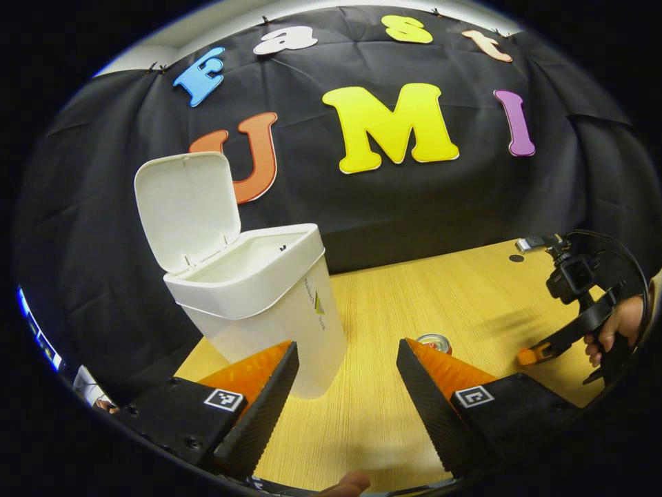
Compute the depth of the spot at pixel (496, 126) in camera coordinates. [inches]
17 in.
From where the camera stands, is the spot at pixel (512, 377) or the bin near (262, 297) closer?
The spot at pixel (512, 377).
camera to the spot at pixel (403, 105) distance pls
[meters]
0.46 m.
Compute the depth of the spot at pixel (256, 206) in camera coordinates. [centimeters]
59 cm.
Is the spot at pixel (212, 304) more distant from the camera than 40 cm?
No.
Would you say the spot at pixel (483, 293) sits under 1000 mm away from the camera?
Yes.
